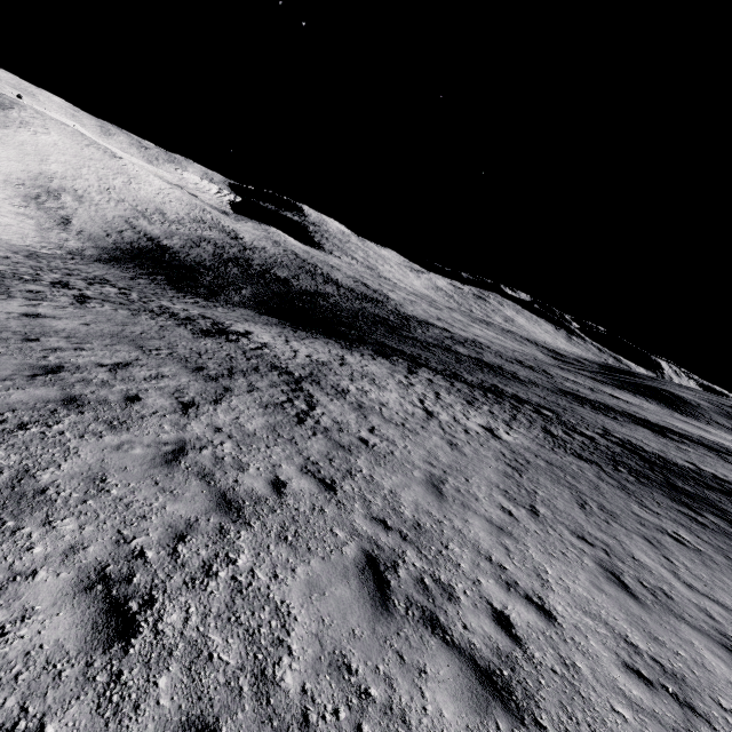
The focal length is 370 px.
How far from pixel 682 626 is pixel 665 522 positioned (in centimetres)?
709

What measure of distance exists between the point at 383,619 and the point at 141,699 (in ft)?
8.60

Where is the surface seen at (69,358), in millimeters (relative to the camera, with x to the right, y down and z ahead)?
(-7501, -188, 9250)

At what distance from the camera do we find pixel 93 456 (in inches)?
224

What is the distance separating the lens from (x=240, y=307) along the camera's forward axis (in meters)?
48.7

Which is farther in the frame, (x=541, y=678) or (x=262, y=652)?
(x=541, y=678)

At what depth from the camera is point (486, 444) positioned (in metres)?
14.7

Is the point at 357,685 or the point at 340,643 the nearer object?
the point at 357,685

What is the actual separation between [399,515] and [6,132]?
342ft

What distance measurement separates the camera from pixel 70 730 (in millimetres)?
2613

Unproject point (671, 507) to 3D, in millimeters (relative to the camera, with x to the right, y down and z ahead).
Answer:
(11847, 5469, 14172)

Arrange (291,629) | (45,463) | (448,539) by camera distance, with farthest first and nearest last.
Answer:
(448,539)
(45,463)
(291,629)

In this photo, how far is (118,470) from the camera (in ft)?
18.3

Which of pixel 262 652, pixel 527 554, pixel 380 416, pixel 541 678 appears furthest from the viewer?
pixel 380 416

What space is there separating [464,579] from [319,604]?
2.66 metres

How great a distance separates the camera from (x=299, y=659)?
368 centimetres

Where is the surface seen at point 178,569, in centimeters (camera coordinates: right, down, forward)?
(-216, 235, 423)

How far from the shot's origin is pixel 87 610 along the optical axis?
3449mm

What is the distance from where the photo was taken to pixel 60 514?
4414 millimetres

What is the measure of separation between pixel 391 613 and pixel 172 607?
2581 mm

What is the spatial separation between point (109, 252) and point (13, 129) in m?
40.1

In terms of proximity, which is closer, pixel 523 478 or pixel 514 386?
pixel 523 478

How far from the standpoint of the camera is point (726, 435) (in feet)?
176
